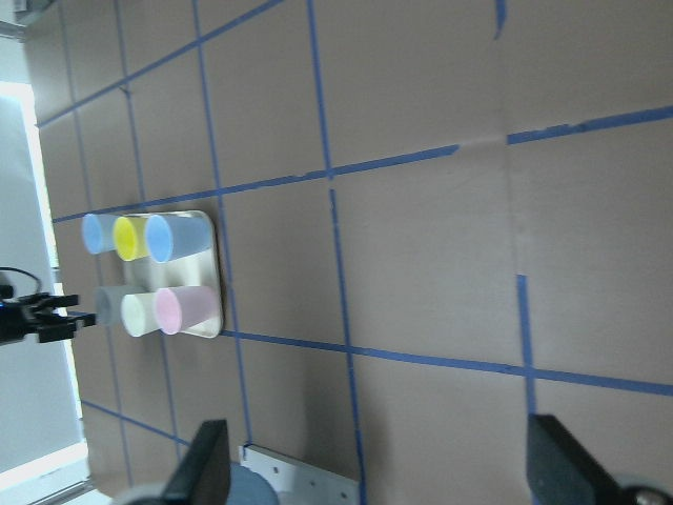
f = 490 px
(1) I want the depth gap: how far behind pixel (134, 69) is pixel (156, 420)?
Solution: 12.9 cm.
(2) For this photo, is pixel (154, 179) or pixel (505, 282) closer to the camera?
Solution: Pixel (505, 282).
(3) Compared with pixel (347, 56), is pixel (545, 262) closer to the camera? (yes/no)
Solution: Yes.
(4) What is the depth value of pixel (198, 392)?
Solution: 87.6 cm.
